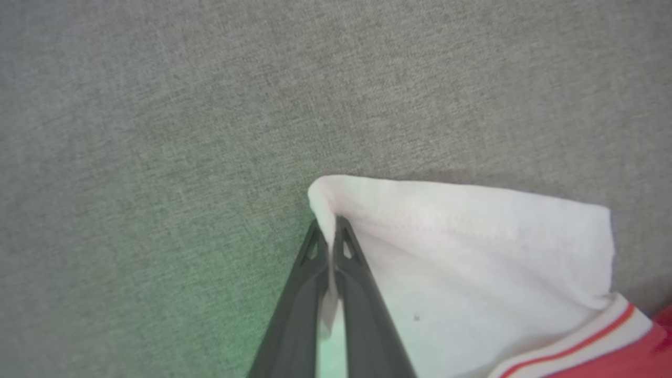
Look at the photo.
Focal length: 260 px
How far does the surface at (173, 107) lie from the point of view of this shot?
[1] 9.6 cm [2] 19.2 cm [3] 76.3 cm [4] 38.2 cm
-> [1] 9.6 cm
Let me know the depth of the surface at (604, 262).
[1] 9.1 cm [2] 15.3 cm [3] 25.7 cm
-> [1] 9.1 cm
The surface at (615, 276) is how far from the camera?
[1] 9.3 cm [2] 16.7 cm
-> [1] 9.3 cm
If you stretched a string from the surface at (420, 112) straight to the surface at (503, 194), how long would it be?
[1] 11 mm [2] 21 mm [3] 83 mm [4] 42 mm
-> [4] 42 mm
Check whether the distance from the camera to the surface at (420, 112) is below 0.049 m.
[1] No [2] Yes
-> [1] No
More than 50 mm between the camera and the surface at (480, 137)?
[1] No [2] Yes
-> [2] Yes
